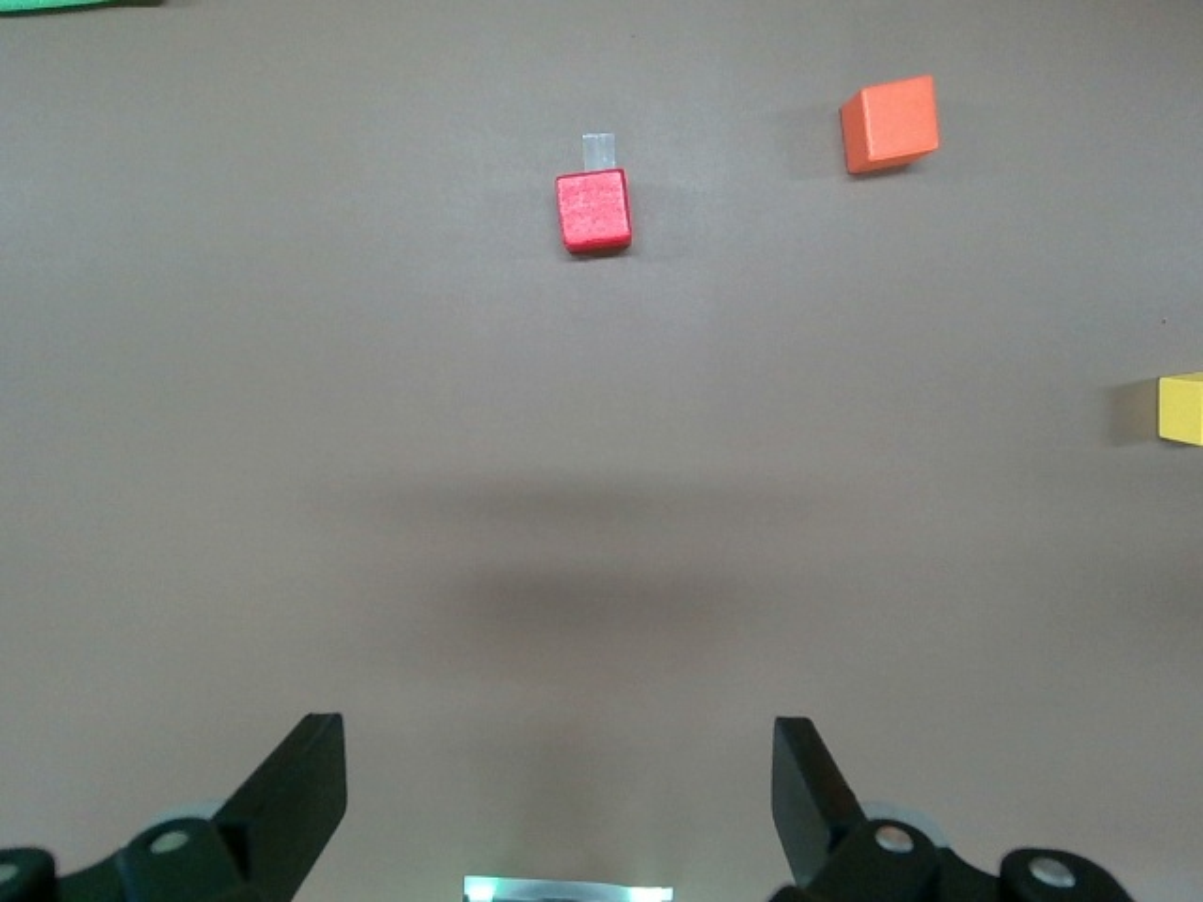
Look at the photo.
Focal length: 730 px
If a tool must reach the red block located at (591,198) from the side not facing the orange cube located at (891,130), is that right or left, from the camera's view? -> left
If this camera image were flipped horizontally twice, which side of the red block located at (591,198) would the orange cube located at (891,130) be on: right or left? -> right
